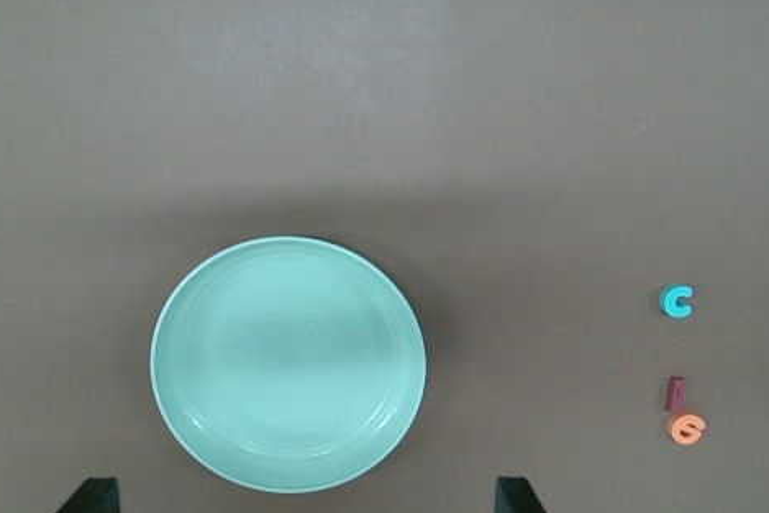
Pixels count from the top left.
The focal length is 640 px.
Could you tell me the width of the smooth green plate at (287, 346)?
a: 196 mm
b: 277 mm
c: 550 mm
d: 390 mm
a
